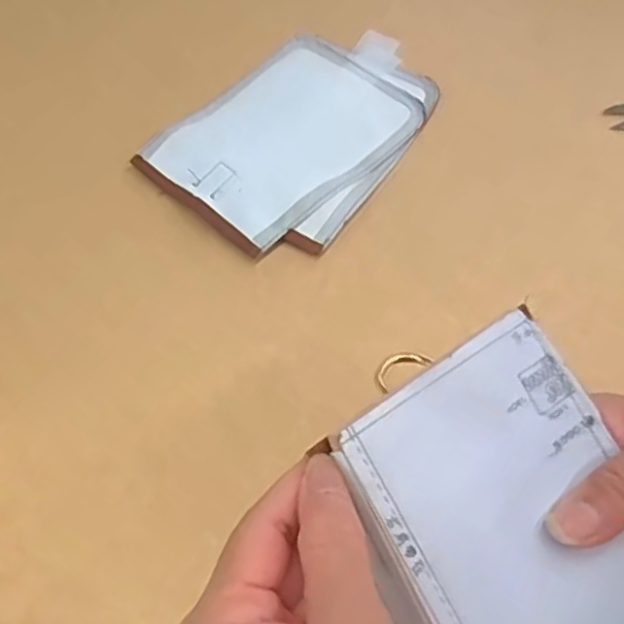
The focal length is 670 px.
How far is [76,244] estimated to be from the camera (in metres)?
0.439

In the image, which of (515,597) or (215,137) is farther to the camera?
(215,137)

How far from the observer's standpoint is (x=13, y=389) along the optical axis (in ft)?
1.246

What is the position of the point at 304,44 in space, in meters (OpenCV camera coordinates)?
(-0.006, -0.211, 0.522)

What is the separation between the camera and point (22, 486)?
1.157 ft

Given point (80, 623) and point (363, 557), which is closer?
point (363, 557)

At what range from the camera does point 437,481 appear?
0.253 metres

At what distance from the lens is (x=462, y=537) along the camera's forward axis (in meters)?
0.251

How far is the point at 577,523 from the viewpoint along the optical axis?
26.3cm

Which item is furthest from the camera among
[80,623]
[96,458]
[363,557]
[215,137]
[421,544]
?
[215,137]

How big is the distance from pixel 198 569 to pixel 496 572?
0.149 metres

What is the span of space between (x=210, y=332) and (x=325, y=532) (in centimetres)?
21.0

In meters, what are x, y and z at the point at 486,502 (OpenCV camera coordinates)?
(0.065, 0.072, 0.260)

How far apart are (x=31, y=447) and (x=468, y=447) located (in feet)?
0.772

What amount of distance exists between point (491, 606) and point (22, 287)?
322mm

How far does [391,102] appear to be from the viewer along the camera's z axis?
498 millimetres

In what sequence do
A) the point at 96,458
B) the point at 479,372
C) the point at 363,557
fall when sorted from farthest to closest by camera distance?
the point at 96,458, the point at 479,372, the point at 363,557

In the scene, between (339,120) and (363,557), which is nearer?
(363,557)

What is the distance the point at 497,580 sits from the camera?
0.253 meters

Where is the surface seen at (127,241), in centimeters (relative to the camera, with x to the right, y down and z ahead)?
(-12.2, -4.7, 44.1)

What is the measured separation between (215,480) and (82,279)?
161 millimetres

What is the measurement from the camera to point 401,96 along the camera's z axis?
1.638 feet

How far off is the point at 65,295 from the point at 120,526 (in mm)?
152
